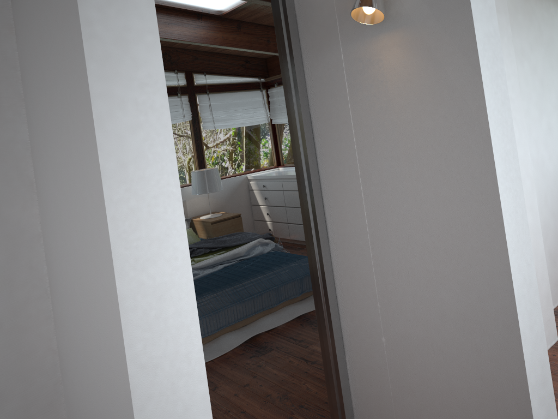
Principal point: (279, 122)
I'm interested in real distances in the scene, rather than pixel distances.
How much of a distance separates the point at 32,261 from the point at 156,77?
0.70m

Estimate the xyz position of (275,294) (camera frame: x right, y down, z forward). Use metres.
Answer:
(-0.03, 1.37, 3.80)

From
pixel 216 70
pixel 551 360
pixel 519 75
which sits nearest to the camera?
pixel 551 360

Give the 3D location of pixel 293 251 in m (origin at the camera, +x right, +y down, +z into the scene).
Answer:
(0.17, 1.53, 5.65)

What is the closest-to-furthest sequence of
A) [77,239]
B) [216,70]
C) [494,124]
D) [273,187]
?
[77,239] → [494,124] → [273,187] → [216,70]

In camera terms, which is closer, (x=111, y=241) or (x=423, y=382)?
(x=111, y=241)

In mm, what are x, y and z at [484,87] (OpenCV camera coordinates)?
(625, -110, 1448)

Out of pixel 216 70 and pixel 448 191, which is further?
pixel 216 70

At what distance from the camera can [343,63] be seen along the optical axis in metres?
1.87

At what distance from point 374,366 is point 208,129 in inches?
191

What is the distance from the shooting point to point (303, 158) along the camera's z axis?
6.68ft

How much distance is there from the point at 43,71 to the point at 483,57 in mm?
1236

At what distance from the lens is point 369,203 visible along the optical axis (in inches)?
72.5

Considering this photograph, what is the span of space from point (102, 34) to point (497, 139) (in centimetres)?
118

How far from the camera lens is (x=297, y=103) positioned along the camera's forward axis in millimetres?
2030

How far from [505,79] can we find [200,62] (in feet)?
17.7

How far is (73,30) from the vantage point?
924mm

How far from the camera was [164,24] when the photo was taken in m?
4.75

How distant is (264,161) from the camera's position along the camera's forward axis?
23.2 ft

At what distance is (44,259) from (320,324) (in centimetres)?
122

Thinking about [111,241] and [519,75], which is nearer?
[111,241]

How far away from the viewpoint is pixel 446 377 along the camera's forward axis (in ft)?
5.41

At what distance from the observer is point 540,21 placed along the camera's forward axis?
140 inches
